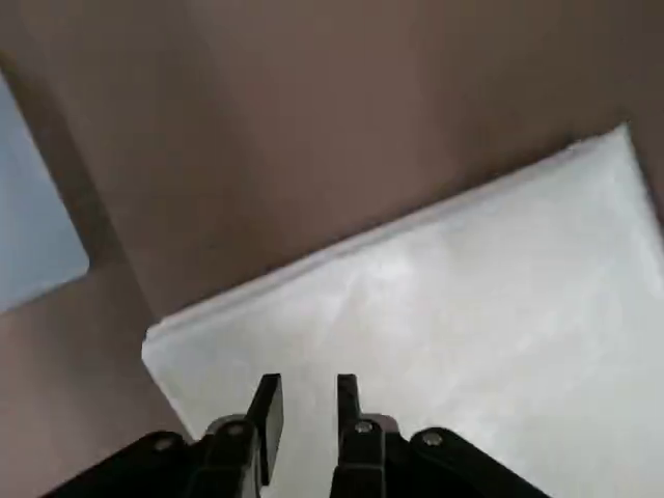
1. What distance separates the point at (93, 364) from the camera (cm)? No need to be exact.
38 centimeters.
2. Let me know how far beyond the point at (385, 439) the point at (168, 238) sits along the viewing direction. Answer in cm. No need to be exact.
22 centimeters.
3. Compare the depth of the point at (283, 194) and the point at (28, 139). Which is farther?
The point at (28, 139).
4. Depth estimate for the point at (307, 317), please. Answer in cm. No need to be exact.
29 centimeters.
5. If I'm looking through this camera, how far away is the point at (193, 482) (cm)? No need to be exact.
8 centimeters.
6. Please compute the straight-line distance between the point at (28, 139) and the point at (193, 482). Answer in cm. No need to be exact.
39 centimeters.
